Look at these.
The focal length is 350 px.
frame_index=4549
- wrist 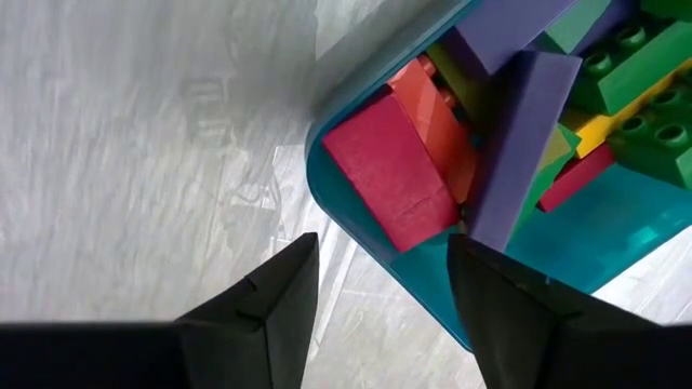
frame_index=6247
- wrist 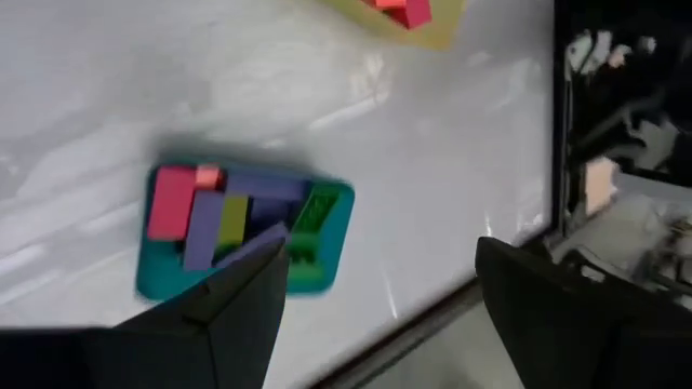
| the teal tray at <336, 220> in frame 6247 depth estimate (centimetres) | 36.9 |
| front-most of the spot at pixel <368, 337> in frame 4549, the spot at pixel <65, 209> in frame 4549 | spot at pixel <65, 209> in frame 4549 |
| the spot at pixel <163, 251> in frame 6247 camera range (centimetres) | 31.6 |
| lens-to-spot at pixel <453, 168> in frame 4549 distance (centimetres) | 14.3 |
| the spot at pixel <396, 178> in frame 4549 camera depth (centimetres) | 13.1 |
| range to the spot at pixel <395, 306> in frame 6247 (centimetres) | 53.9 |
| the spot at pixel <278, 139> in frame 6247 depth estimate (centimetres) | 37.2 |
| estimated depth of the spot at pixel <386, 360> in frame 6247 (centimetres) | 55.0 |
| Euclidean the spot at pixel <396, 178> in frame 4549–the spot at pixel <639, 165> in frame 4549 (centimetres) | 11.7 |
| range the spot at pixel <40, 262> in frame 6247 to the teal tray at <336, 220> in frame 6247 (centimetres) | 26.8 |
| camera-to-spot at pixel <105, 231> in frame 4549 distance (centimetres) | 17.0 |
